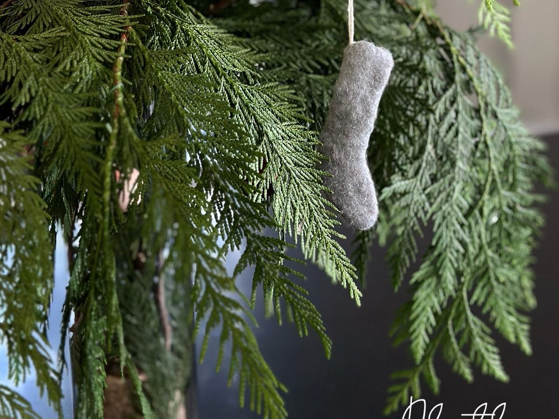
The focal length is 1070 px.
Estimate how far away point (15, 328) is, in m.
0.373
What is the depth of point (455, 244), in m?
0.534
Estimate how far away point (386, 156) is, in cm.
52.0
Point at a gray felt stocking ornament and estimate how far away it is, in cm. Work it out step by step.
Location: (354, 131)
Edges: (347, 226), (362, 41)
Apparent size = √((362 − 347)² + (226 − 41)²) = 186 px
True size ≈ 7.7 cm
Depth = focal length × true size ÷ apparent size = 1070 × 7.7 ÷ 186 = 44.3 cm
